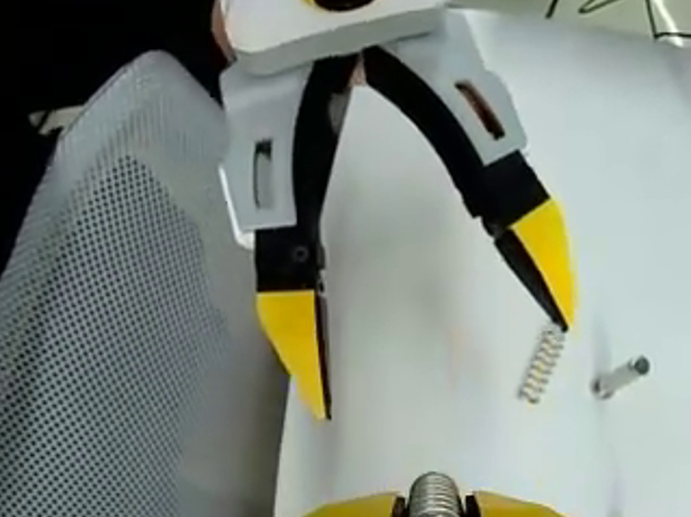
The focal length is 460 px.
Question: Tell me if the spot at pixel <676, 1> is farther away than the spot at pixel <174, 310>. Write 1 for yes and 0 for no.
Answer: 1

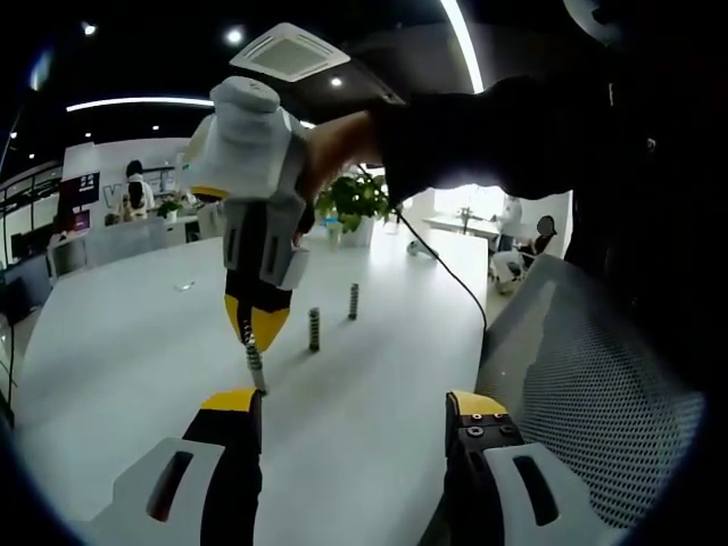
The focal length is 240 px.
Question: Tell me if the spot at pixel <555, 266> is farther away than the pin at pixel <258, 371>. Write 1 for yes and 0 for no.
Answer: 1

